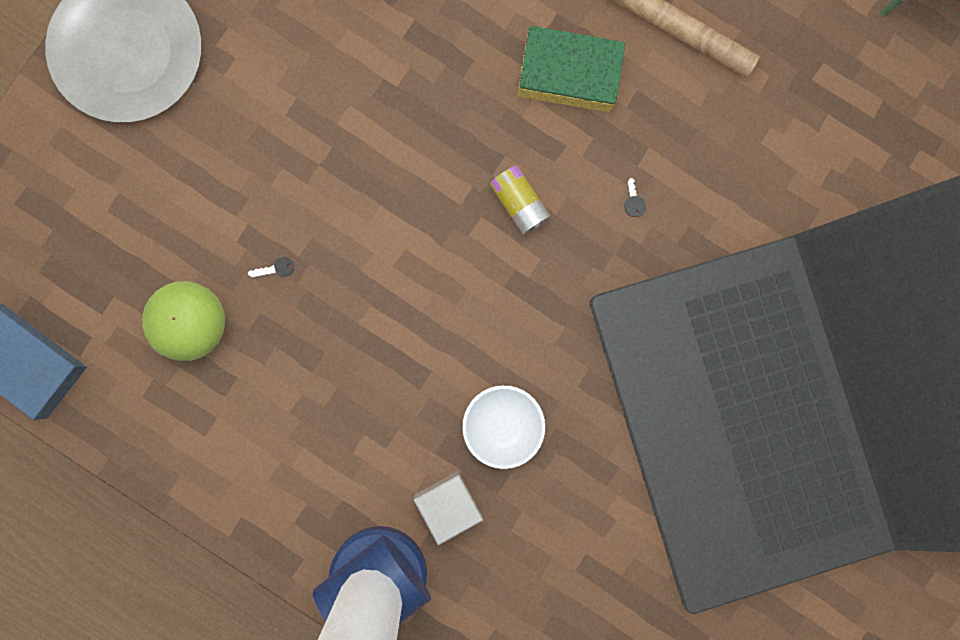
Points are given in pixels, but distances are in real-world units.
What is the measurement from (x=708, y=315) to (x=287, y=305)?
0.421 meters

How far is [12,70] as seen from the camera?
6.004 feet

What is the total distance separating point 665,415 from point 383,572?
0.323 m

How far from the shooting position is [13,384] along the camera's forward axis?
0.943 metres

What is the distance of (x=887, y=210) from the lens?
899 millimetres

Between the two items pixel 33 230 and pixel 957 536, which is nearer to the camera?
pixel 957 536

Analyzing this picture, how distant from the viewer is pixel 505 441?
0.986 m

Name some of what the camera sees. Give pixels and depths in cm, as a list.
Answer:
- battery [519,200]: 97.3 cm
- bowl [503,427]: 98.7 cm

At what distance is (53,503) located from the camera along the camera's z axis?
1.781 m

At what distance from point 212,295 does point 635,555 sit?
19.10 inches

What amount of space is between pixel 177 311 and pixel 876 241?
0.649m

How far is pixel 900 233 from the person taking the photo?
2.927ft

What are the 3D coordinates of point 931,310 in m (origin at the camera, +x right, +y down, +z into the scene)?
(0.401, -0.008, 0.883)

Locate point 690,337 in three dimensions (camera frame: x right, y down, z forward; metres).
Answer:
(0.210, 0.017, 0.991)

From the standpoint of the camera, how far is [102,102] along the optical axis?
98.7 centimetres

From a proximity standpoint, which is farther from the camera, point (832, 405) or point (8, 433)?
point (8, 433)

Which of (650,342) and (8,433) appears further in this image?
(8,433)

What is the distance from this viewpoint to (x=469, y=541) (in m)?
0.982
